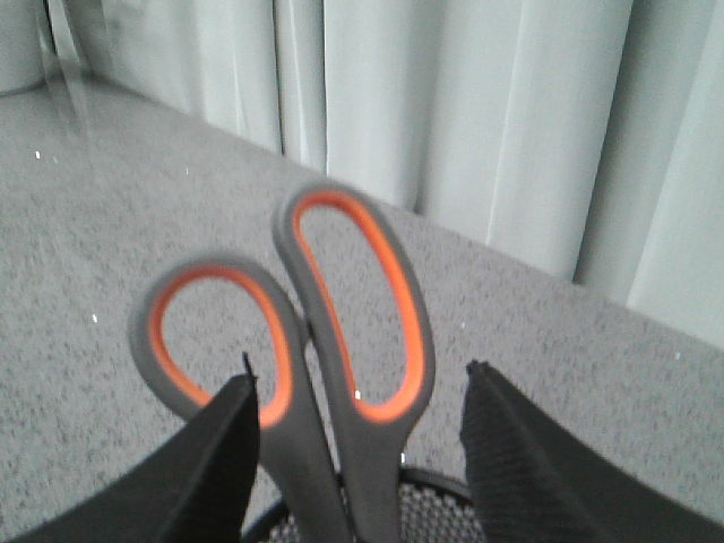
Estimate how far from the lens the spot at pixel (x=122, y=351) is. In centimetres, please. Tell me briefly.
About 32.9 centimetres.
hey which is further back, the spot at pixel (x=167, y=74) or the spot at pixel (x=515, y=287)
Answer in a sentence.
That would be the spot at pixel (x=167, y=74).
i need the depth for the spot at pixel (x=46, y=498)
In centimetres, please. Tell me briefly.
24.4 centimetres.
Distance of the spot at pixel (x=167, y=74) relative to the spot at pixel (x=112, y=375) in centimetres? Tell me briefly.
About 53.1 centimetres, straight-line.
Say the depth of the spot at pixel (x=394, y=157). In centimetres, please. Tell me briefly.
51.7 centimetres, roughly.
From where the camera sits, does the spot at pixel (x=112, y=375) lie nearer than the spot at pixel (x=248, y=387)?
nope
Using depth, how far is the spot at pixel (x=46, y=498) from the spot at pixel (x=248, y=387) in centimetres? Answer in a sentence.
They're about 20.0 centimetres apart.
